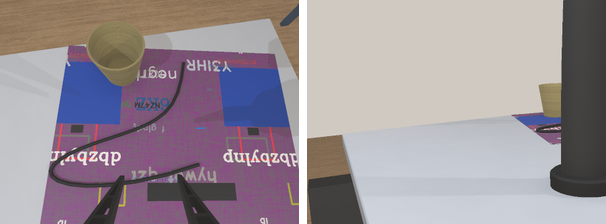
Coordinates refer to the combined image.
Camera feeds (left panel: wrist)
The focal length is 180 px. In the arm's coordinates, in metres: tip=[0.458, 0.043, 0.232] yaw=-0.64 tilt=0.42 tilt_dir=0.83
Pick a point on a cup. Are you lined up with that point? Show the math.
Cup: at (116, 51)
Going straight down, the gripper lands at: (146, 170)
Error right in the image ≈ -0.054 m
Error up in the image ≈ 0.207 m
Image right, in the arm's axes = (cos(yaw), sin(yaw)) = (cos(-0.64), sin(-0.64)) = (0.802, -0.597)
Image up, in the arm's axes = (-sin(yaw), cos(yaw)) = (0.597, 0.802)
Move = error right × image right + error up × image up = -0.054 × (0.802, -0.597) + 0.207 × (0.597, 0.802) = (0.080, 0.198) m
New position = tip + move = (0.458, 0.043) + (0.080, 0.198) = (0.538, 0.241) m
Length of the move = √(0.080² + 0.198²) = 0.214 m
Lined up (within 0.02 m)? 0.214 ≥ 0.02, so no
